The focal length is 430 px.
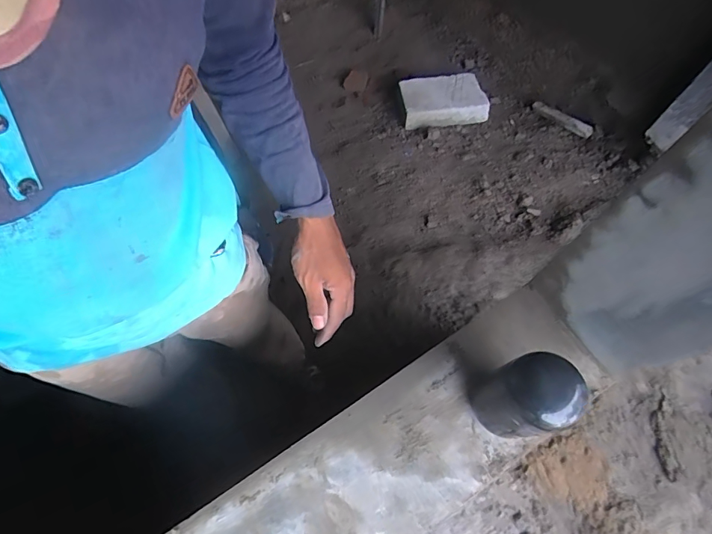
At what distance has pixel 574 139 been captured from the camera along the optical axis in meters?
1.592

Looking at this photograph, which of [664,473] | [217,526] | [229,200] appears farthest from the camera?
[664,473]

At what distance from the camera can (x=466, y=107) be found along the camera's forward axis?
1679 mm

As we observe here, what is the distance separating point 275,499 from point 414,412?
0.547 feet

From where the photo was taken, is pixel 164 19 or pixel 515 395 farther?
pixel 515 395

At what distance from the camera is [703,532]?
47.78 inches

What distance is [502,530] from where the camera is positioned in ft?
3.944

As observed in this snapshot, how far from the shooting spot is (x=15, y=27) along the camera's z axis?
175 millimetres

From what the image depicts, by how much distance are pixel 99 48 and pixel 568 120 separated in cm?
173.4

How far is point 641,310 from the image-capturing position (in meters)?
0.403

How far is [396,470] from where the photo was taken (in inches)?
17.59

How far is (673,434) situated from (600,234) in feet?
3.962

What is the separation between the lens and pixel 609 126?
1544 mm

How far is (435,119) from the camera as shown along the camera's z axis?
169.6 cm

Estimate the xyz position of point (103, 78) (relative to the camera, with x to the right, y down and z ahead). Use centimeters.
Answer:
(-13.2, -9.8, 22.2)

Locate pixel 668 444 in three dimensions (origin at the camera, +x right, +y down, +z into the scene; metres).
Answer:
(0.885, 0.503, 1.257)

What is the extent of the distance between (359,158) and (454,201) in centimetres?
40.5

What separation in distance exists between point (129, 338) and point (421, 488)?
35.7 cm

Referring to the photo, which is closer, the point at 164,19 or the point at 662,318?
the point at 164,19

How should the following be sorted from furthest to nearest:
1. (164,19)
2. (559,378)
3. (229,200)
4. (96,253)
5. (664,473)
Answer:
(664,473) > (229,200) > (559,378) > (96,253) > (164,19)

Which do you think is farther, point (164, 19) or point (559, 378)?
point (559, 378)

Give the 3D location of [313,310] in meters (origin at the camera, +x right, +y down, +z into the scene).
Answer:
(-0.053, 0.054, 0.542)

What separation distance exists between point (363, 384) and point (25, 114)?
1212 millimetres
